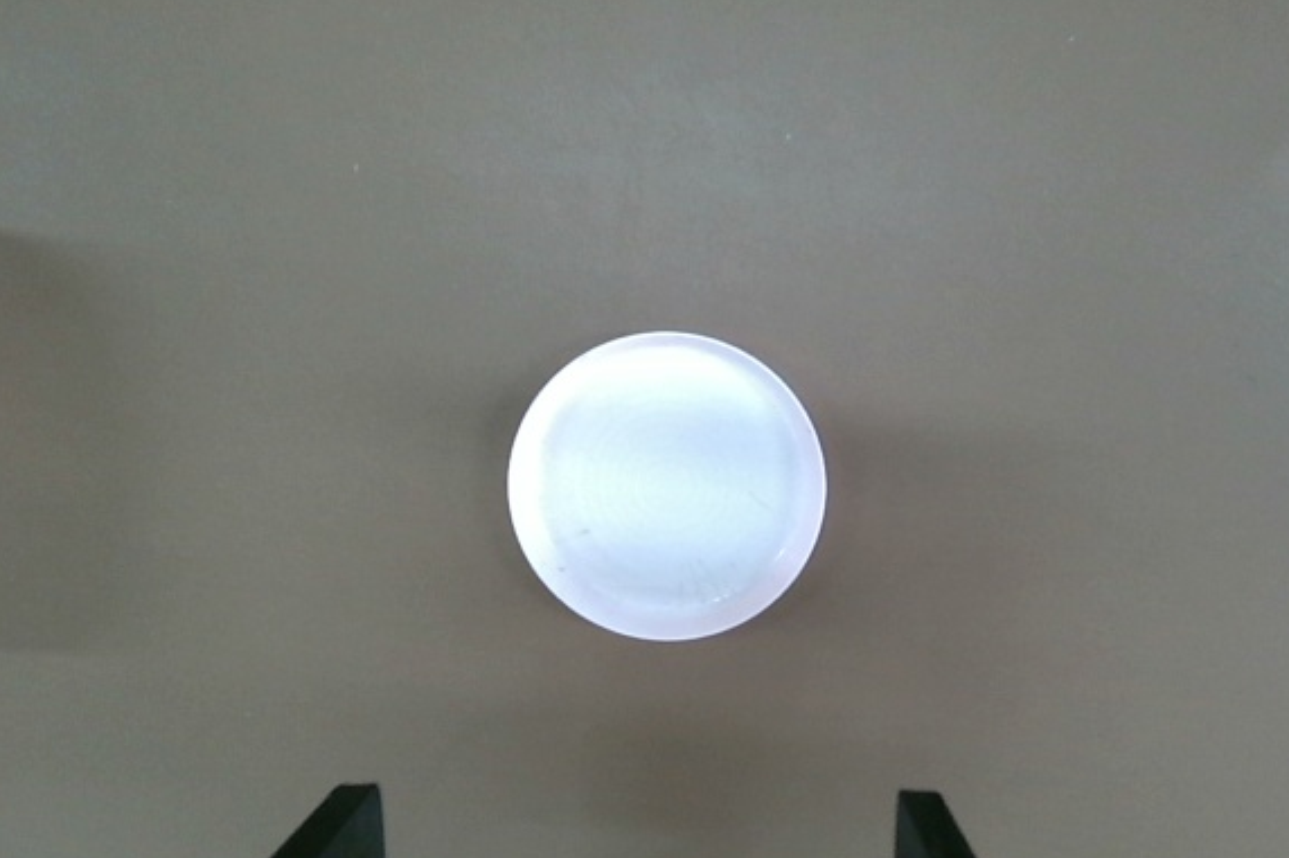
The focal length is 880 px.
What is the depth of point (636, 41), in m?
0.47
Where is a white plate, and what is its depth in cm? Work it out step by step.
Location: (668, 469)
Opposite edges: (510, 486), (823, 486)
Span in pixels = 823 − 510 = 313 px
Actual span ≈ 18.2 cm
Distance = focal length × actual span ÷ span in pixels = 880 × 18.2 ÷ 313 = 51.2 cm
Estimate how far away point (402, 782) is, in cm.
57.2
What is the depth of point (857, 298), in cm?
49.7
